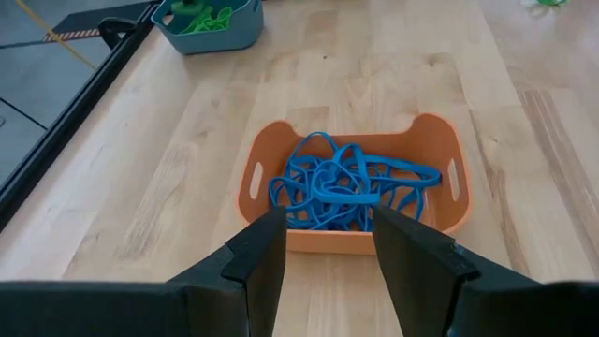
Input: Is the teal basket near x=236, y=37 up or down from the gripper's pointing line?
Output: For pointing at the teal basket near x=236, y=37, the required vertical shift in the tool frame is up.
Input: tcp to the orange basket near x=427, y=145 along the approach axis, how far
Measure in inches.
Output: The remaining forward travel before the fingers are even with the orange basket near x=427, y=145 is 5.4 in.
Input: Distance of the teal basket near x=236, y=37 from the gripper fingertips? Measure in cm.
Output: The teal basket near x=236, y=37 sits 39.6 cm from the gripper's fingertips.
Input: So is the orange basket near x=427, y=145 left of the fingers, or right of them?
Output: To grasp the orange basket near x=427, y=145, the jaws have to slide right.
